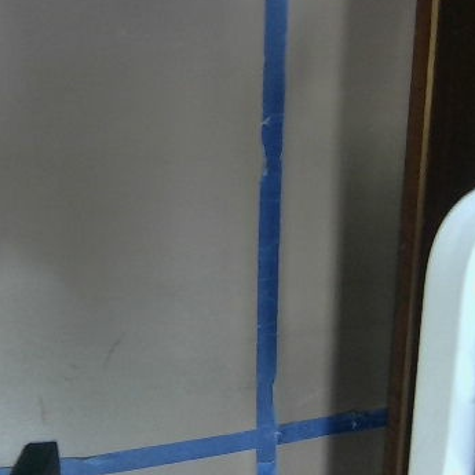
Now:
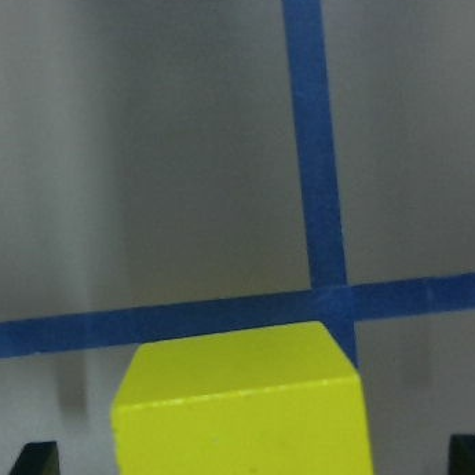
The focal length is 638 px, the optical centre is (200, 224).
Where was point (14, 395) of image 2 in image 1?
out of view
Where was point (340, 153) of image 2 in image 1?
out of view
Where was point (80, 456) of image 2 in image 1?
out of view
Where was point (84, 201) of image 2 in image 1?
out of view
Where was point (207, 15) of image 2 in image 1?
out of view
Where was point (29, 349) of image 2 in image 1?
out of view
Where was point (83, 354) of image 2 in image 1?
out of view
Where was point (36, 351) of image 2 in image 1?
out of view
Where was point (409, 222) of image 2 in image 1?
out of view
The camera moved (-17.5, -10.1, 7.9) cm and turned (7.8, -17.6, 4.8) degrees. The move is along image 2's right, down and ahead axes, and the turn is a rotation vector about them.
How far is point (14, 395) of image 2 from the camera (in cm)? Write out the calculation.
Same point in image 1: out of view, so can't triangulate
Depth ≈ 17.6 cm
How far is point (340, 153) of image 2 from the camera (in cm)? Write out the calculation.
Same point in image 1: out of view, so can't triangulate
Depth ≈ 16.9 cm
